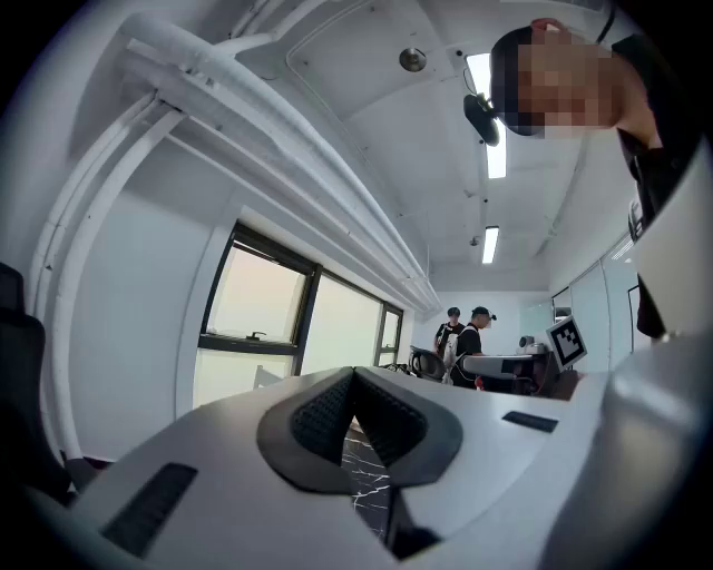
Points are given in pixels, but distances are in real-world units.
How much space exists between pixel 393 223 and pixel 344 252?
1.193 meters

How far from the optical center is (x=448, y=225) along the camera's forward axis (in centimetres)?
268.9

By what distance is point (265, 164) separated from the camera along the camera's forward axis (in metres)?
0.759

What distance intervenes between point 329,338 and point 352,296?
65.7 cm

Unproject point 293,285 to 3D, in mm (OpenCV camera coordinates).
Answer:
(-577, 15, 1581)

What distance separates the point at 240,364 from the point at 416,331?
11.862ft

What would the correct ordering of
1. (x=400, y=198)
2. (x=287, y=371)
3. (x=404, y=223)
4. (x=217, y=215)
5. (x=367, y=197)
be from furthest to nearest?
(x=404, y=223) → (x=400, y=198) → (x=287, y=371) → (x=367, y=197) → (x=217, y=215)

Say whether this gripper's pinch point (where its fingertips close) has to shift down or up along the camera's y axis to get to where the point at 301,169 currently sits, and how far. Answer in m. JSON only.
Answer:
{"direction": "up", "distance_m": 0.723}

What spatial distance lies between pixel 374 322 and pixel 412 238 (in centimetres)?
172.5

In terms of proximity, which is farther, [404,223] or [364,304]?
[404,223]

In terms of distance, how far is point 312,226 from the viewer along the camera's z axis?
4.343ft

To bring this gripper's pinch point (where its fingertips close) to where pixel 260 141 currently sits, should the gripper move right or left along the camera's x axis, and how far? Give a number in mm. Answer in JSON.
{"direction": "left", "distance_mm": 478}

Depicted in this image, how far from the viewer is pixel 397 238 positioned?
1.405 m

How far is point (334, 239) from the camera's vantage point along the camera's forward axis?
1.527m

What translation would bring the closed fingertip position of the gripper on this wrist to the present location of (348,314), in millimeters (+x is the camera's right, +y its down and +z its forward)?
(-73, 341, 2036)

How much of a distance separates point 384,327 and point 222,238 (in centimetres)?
260.8

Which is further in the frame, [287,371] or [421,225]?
[421,225]

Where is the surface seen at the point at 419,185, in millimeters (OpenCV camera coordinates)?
(939, -1403, 2100)

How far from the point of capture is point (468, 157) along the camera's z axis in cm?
144.9

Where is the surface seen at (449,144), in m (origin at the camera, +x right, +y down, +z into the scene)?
(1.082, -1.575, 1.413)

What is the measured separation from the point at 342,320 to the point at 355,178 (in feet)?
5.187

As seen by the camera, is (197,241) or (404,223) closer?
(197,241)

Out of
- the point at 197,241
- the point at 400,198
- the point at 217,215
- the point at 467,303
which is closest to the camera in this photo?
the point at 197,241

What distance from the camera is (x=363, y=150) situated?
1771 millimetres

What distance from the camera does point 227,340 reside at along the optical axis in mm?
1021

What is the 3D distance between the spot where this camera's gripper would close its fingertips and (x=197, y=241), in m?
1.055

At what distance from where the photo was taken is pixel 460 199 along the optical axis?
6.881ft
